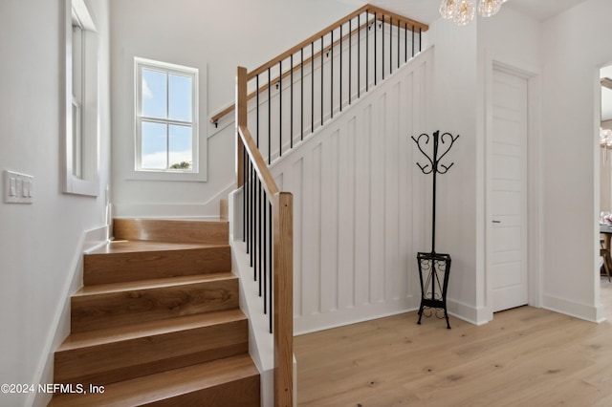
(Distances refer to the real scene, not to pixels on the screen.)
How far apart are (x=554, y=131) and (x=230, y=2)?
3842 millimetres

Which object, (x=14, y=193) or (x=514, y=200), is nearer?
(x=14, y=193)

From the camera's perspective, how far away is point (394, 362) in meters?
2.24

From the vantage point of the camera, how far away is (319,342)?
102 inches

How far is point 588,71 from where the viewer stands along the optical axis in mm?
3078

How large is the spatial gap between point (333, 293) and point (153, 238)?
1.69 metres

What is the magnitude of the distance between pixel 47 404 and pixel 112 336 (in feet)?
1.18

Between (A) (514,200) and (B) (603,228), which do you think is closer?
(A) (514,200)

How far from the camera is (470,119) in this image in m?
3.04

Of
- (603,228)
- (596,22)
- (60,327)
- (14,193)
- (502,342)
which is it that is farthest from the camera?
(603,228)

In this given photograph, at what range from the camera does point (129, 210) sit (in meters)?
3.25

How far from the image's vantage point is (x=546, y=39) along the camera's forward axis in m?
3.43

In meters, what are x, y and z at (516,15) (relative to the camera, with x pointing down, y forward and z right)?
(-1.97, 3.30, 2.21)

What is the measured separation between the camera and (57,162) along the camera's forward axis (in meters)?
1.73

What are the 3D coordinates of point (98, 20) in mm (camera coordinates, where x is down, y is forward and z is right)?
(-1508, 2594, -1713)

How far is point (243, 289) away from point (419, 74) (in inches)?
114

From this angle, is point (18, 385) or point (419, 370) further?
point (419, 370)

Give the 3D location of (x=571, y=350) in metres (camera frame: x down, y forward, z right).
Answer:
(1.14, 2.45, 2.06)

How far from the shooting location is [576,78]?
125 inches

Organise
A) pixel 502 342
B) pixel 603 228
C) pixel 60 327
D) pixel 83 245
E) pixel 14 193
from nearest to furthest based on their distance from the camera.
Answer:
pixel 14 193
pixel 60 327
pixel 83 245
pixel 502 342
pixel 603 228

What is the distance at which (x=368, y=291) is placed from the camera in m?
3.10

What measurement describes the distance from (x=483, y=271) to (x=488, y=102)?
1643 millimetres

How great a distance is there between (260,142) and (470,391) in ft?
9.78
